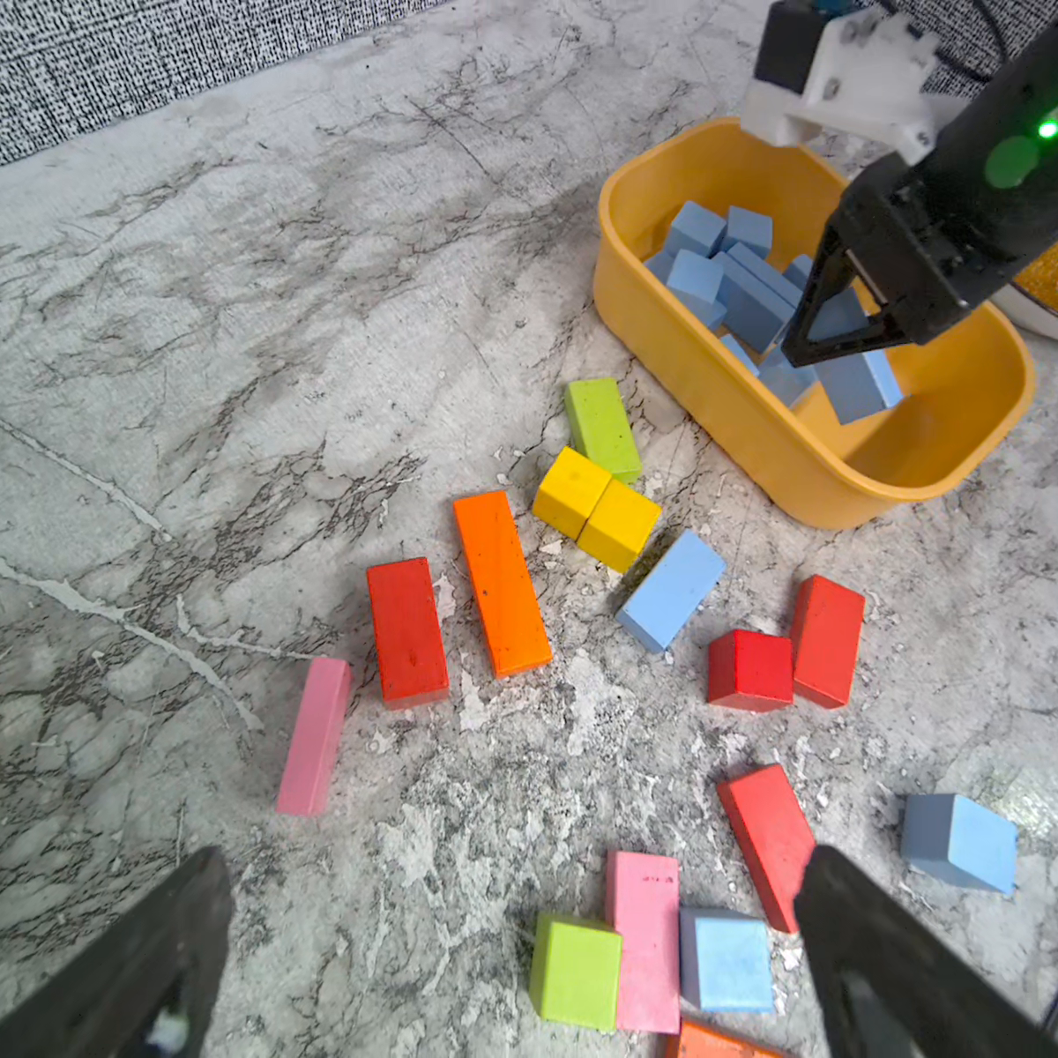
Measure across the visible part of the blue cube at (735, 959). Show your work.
Real span ≈ 3.4 cm
Endpoints: (679, 961), (769, 959)
Span in pixels = sqrt((769 - 679)^2 + (961 - 959)^2) = 90 px
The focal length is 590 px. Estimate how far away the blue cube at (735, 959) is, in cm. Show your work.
Depth = focal length * real span / span in pixels = 590 * 3.4 / 90 = 22.3 cm
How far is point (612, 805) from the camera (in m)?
0.271
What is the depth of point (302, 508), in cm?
30.6
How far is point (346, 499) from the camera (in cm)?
31.1
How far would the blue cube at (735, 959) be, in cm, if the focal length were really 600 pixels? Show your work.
Depth = focal length * real span / span in pixels = 600 * 3.4 / 90 = 22.7 cm
